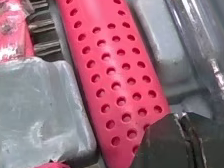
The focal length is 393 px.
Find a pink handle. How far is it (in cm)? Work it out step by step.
Position in the image: (97, 25)
Edge pixels: (71, 55), (138, 31)
Span in pixels = sqrt((138 - 71)^2 + (55 - 31)^2) = 71 px
Physical span ≈ 2.1 cm
Distance from the camera = focal length * physical span / span in pixels = 393 * 2.1 / 71 = 11.6 cm
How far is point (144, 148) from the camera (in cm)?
8.0
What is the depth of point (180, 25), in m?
0.125
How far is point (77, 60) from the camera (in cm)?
11.1
